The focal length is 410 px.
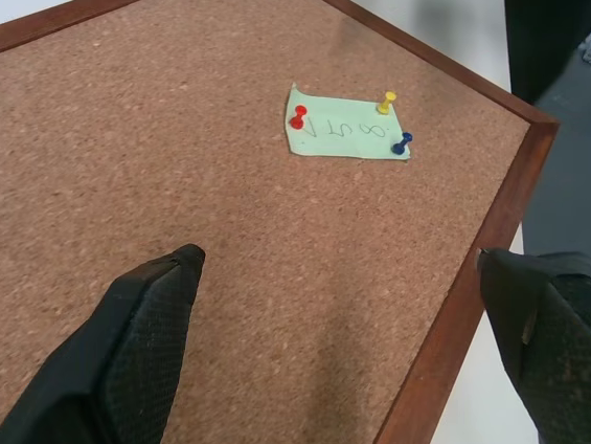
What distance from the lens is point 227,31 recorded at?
0.892 ft

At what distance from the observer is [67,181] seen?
182 millimetres

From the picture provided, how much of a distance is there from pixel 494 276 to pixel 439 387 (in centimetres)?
8.8

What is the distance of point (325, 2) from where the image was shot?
32.4 centimetres

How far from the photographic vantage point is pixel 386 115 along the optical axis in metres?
0.256

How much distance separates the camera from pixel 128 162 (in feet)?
0.641

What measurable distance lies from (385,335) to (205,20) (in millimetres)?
230

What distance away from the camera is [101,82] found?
221 mm

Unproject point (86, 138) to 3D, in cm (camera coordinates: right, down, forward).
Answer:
(-10.0, -4.0, 19.8)

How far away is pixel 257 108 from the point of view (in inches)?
9.27

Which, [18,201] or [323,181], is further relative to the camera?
[323,181]

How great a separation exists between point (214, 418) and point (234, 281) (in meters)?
0.053

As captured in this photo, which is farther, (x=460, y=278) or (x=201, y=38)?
(x=201, y=38)

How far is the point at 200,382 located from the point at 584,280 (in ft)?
0.407

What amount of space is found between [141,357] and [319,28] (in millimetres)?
285

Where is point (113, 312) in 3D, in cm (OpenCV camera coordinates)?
(-3.0, 1.5, 6.9)

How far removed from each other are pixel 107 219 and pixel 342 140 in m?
0.130

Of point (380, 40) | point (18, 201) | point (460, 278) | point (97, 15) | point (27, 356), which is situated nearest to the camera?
point (27, 356)

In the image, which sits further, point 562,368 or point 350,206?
point 350,206

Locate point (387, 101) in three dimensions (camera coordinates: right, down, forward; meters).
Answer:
(0.056, -0.074, 0.250)

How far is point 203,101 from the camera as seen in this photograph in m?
0.230

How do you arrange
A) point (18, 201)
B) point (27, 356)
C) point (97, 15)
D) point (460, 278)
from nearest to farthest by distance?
point (27, 356)
point (18, 201)
point (460, 278)
point (97, 15)

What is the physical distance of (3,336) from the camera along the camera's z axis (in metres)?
0.142
